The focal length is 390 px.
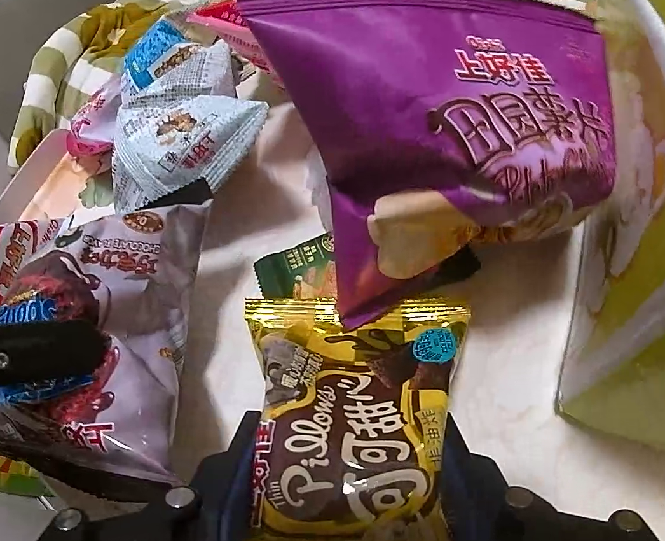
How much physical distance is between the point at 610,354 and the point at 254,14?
141 millimetres

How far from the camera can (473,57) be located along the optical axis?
0.298 ft

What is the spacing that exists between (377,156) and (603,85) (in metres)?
0.081

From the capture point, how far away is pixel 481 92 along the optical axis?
0.090m

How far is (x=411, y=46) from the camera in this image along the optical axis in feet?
0.292

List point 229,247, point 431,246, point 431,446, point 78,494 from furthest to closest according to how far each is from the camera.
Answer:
point 229,247
point 78,494
point 431,246
point 431,446

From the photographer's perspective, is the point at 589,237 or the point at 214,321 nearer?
the point at 589,237

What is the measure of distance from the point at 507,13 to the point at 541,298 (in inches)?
4.84

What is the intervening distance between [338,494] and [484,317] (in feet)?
0.371

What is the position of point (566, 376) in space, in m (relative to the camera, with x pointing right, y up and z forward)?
(0.095, -0.040, 0.133)

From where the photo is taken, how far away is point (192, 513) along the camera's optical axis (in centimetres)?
6.4

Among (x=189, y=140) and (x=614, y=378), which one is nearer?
(x=614, y=378)

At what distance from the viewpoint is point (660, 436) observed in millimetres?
93

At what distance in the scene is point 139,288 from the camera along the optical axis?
0.111 m

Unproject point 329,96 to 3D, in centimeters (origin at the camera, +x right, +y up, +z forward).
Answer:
(-0.1, 4.4, 9.1)

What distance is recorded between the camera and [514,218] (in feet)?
0.324

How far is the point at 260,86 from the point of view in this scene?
10.95 inches

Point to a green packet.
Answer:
(300, 271)

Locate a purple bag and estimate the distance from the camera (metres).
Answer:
(459,131), 0.089 metres
